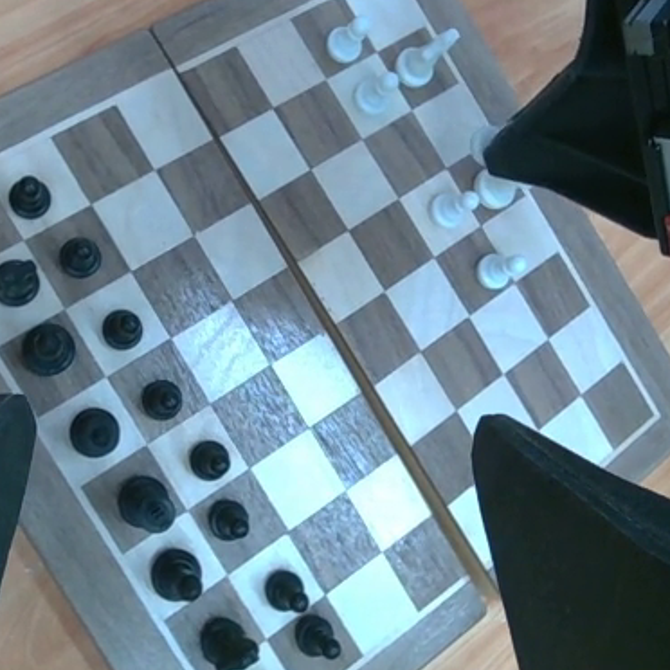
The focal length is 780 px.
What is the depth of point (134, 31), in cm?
34.7
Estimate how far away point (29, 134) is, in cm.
30.3
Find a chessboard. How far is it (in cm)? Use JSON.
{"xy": [157, 256], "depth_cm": 31.2}
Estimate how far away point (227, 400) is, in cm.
31.4
